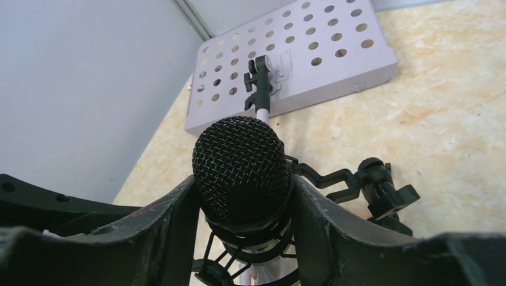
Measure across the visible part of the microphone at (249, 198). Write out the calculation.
Real size ≈ 4.3 cm
Edges: (201, 207), (291, 192)
Size in pixels = √((291 − 201)² + (207 − 192)²) = 91 px
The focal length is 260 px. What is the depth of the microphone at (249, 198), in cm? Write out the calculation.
Depth = focal length × real size ÷ size in pixels = 260 × 4.3 ÷ 91 = 12.3 cm
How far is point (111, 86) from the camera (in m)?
0.621
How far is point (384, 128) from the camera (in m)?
0.384
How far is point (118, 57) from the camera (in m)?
0.626
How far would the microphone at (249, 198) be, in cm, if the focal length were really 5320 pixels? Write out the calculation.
Depth = focal length × real size ÷ size in pixels = 5320 × 4.3 ÷ 91 = 251.4 cm
